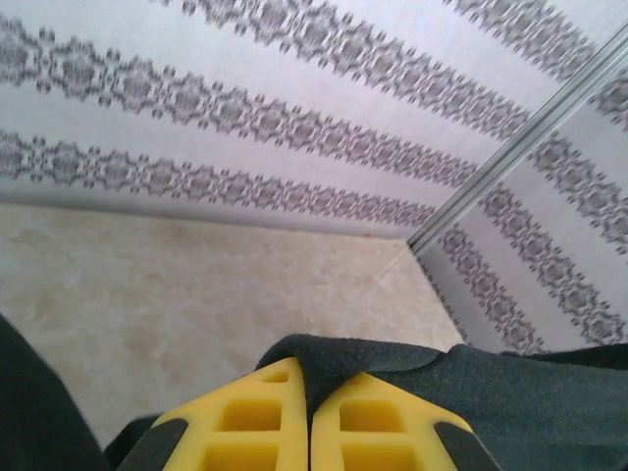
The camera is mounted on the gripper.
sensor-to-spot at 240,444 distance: 6 centimeters.
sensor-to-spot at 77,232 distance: 52 centimeters.
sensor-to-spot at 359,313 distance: 69 centimeters.
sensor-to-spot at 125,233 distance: 55 centimeters.
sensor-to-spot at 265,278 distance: 63 centimeters.
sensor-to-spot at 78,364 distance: 42 centimeters.
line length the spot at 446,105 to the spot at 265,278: 42 centimeters.
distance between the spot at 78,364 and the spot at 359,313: 44 centimeters.
